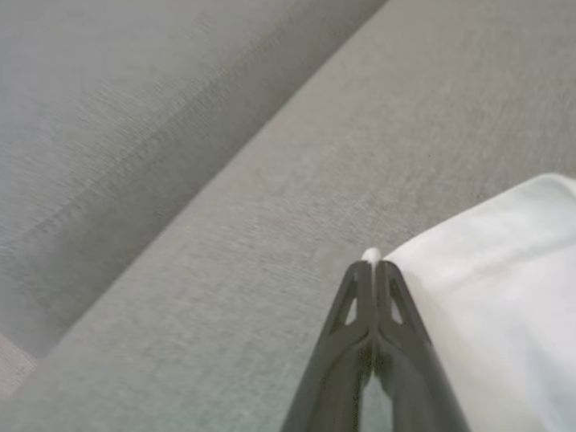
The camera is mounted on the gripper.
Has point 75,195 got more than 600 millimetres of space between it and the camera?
no

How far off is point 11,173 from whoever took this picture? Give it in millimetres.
Estimated at 342 millimetres.

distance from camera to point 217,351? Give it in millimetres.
148 millimetres from the camera.

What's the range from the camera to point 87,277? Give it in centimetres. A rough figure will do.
30 centimetres from the camera.

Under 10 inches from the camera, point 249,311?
yes

